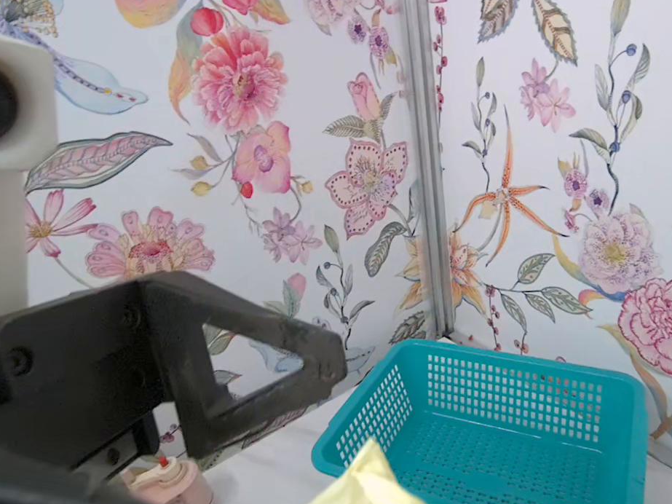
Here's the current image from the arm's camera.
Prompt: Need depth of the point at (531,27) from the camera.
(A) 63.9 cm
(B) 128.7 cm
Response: (A)

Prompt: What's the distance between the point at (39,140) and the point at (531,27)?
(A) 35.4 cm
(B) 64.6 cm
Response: (B)

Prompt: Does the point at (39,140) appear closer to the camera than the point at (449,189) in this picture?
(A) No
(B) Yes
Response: (B)

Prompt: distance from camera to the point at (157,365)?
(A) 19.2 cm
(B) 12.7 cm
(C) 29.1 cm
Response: (A)

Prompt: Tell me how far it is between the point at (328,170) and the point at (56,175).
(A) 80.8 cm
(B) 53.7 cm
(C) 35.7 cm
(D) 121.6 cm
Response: (C)

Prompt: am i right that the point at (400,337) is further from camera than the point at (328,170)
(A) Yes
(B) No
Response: (A)

